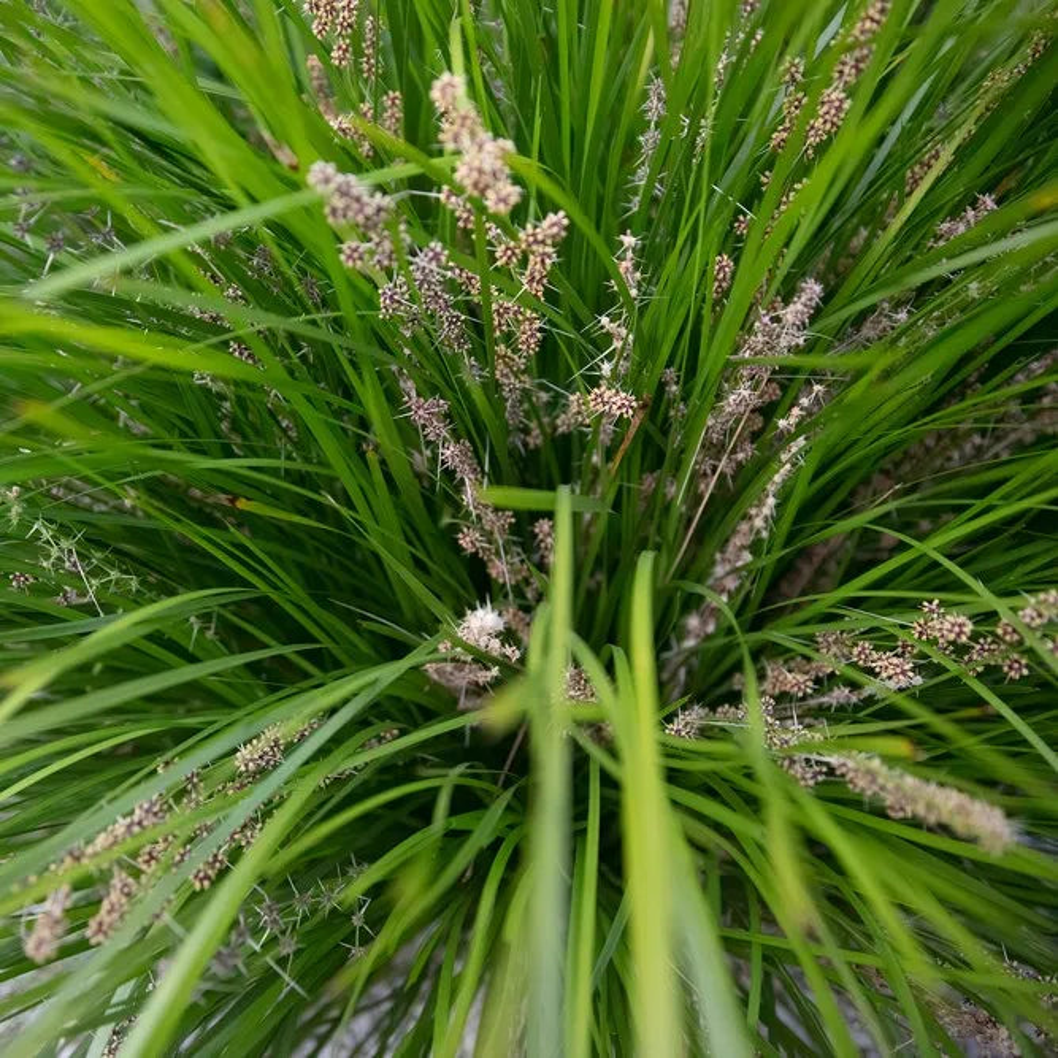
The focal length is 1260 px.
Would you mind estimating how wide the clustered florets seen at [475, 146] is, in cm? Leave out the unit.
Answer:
2.3
